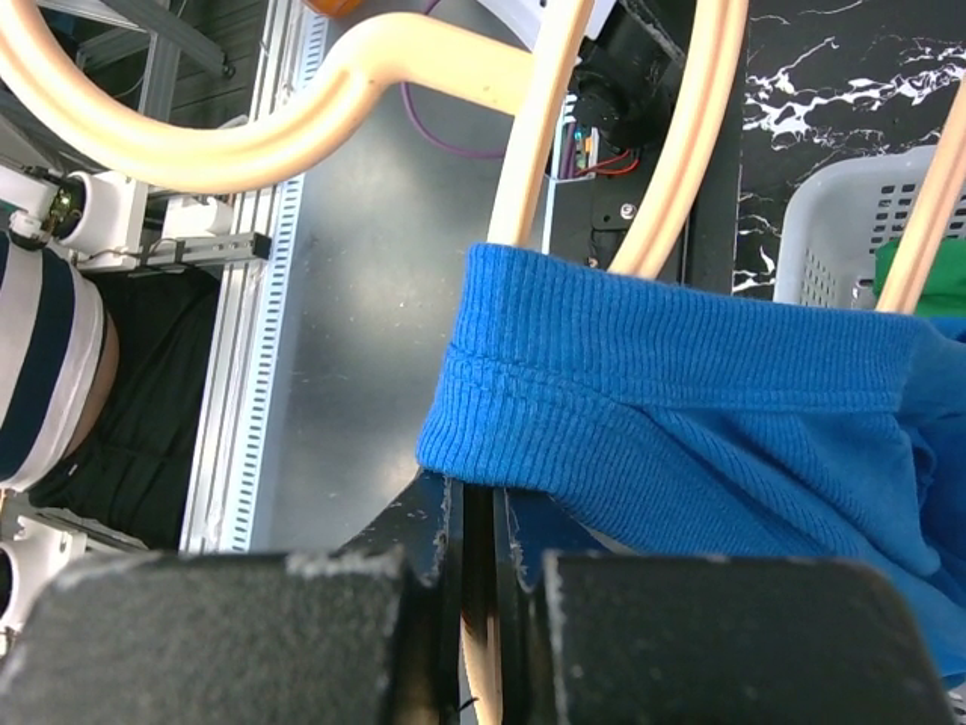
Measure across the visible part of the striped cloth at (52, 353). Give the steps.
Actual span ≈ 30.2 cm
Endpoints: (52, 252), (52, 467)
Apparent span = 467 - 252 = 215 px
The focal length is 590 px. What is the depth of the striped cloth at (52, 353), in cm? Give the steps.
Distance = focal length × actual span / apparent span = 590 × 30.2 / 215 = 82.9 cm
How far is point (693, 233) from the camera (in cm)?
50.2
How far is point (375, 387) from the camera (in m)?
0.635
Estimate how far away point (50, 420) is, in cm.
80.0
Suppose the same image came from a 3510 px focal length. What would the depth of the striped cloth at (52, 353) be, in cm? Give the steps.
Distance = focal length × actual span / apparent span = 3510 × 30.2 / 215 = 493.0 cm
